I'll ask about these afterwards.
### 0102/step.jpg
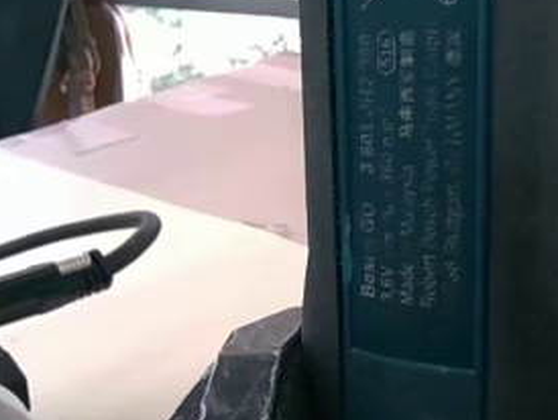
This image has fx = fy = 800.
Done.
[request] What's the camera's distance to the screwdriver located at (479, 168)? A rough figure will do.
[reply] approx. 6 cm
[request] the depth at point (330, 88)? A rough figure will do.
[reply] approx. 7 cm
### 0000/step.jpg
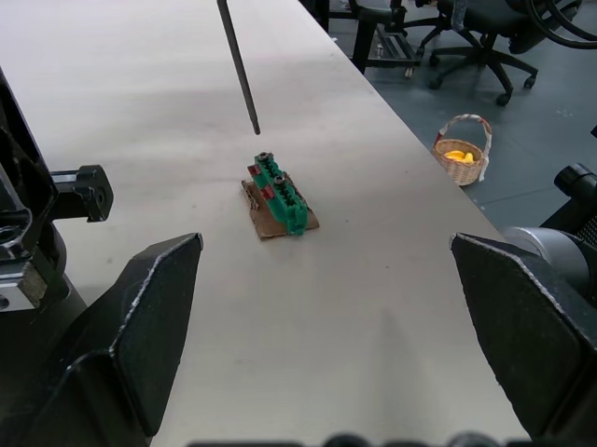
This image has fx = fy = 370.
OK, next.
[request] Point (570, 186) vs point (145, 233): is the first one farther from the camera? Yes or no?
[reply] yes
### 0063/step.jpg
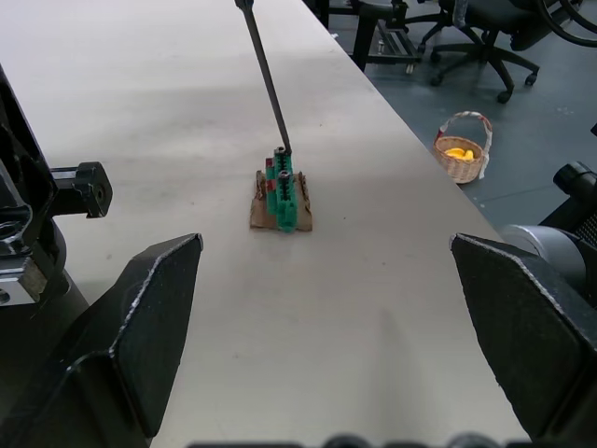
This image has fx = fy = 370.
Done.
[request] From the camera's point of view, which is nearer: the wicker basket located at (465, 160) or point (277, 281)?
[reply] point (277, 281)
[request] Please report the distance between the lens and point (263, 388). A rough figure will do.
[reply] approx. 11 cm
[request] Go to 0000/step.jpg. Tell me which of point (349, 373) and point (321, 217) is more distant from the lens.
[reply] point (321, 217)
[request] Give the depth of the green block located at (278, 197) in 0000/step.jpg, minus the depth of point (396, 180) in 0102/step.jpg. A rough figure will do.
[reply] 9 cm
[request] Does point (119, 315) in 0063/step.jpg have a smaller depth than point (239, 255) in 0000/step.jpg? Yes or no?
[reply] yes
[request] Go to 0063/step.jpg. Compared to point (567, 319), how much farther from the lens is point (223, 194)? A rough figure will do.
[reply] approx. 12 cm
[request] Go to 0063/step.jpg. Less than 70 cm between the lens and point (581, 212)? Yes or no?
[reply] yes
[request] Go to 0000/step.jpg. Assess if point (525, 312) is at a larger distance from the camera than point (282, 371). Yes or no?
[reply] no
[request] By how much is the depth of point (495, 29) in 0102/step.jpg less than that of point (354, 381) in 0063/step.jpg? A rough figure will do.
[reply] 5 cm
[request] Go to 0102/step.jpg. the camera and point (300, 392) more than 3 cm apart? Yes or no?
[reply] yes
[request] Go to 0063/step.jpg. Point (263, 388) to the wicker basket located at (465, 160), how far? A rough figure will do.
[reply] approx. 131 cm
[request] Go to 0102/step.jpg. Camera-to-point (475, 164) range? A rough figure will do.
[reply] approx. 6 cm
